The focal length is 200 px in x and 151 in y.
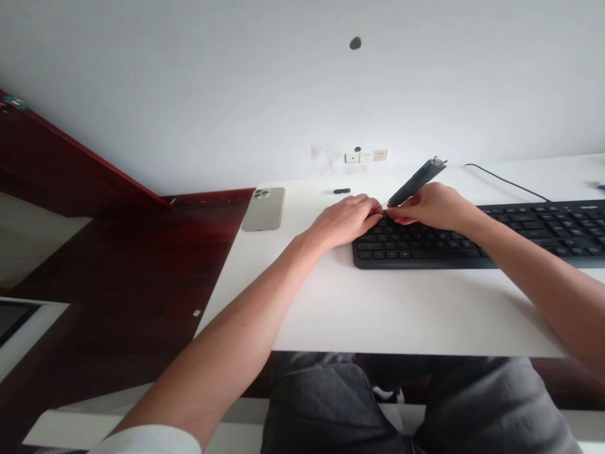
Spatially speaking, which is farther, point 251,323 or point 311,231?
point 311,231

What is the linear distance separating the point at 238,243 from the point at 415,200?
0.340 metres

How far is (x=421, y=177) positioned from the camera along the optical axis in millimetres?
241

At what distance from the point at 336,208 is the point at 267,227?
6.47 inches

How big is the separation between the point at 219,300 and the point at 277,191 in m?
0.314

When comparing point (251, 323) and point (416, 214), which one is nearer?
point (251, 323)

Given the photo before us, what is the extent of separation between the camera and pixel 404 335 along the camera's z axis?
0.231 meters

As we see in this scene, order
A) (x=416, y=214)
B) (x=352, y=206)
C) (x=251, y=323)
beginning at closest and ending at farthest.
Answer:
(x=251, y=323) < (x=416, y=214) < (x=352, y=206)

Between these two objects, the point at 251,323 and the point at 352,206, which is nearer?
the point at 251,323

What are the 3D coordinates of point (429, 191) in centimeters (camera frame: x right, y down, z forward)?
(17.9, -6.6, 25.6)

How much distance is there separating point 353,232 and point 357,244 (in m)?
0.040

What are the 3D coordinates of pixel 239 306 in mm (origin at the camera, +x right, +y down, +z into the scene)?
(-74, 125, 246)

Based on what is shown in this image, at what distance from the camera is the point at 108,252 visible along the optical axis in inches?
61.51

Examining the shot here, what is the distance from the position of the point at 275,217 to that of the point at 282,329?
26.2 cm

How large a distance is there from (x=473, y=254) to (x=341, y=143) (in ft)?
3.830

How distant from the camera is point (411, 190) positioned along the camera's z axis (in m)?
0.261

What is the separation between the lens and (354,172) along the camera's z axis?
4.169 ft

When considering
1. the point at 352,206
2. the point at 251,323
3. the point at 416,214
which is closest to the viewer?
the point at 251,323

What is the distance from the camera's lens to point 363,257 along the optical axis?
29.8 cm

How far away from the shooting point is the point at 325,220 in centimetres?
29.2

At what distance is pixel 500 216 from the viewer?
0.932ft

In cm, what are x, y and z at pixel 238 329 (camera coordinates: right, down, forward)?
(-7.0, 14.9, 22.5)

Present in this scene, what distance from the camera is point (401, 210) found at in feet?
0.918
